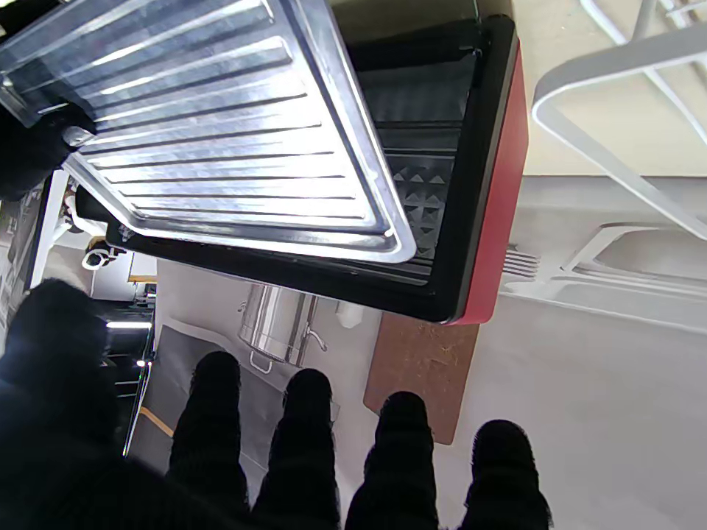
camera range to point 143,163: 22.8 cm
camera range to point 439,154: 25.2 cm
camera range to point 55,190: 99.5 cm
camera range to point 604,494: 47.5 cm
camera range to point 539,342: 52.5 cm
